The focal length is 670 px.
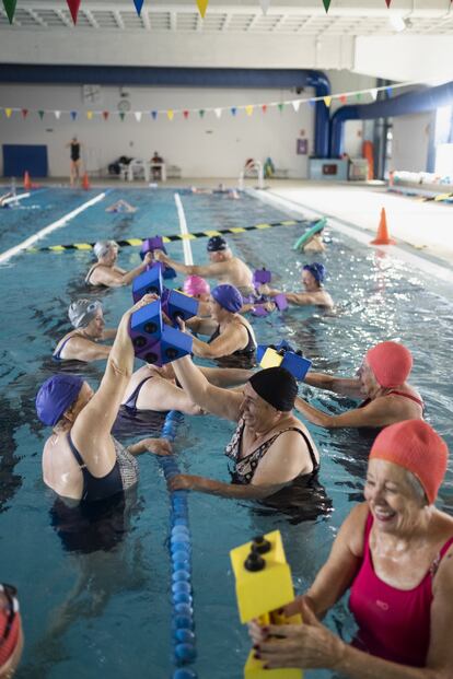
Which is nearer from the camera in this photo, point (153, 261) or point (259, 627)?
point (259, 627)

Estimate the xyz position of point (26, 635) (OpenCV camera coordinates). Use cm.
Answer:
(-82, 121, 272)

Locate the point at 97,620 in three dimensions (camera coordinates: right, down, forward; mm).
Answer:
(-546, 1194, 2826)

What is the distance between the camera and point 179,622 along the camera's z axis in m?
2.69

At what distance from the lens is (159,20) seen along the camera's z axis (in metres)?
21.8

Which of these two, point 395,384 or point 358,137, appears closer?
point 395,384

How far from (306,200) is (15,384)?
16.4 meters

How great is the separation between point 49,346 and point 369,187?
74.8ft

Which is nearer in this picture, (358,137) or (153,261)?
(153,261)

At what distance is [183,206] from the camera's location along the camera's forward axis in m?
19.8

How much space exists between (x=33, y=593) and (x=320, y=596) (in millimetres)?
1457

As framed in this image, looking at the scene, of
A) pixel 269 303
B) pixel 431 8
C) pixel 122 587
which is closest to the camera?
pixel 122 587

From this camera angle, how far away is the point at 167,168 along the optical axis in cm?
3319

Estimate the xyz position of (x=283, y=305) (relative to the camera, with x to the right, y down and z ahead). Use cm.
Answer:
(67, -39, 773)

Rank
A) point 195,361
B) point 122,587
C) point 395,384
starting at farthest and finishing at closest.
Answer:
point 195,361, point 395,384, point 122,587

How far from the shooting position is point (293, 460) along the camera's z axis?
10.7 feet

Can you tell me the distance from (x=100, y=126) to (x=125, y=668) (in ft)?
106

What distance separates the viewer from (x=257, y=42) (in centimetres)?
2441

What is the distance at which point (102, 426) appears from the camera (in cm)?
298

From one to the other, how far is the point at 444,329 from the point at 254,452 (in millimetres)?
4363

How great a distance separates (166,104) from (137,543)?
1231 inches

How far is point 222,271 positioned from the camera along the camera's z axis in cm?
827

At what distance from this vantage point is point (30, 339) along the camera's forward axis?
687 cm
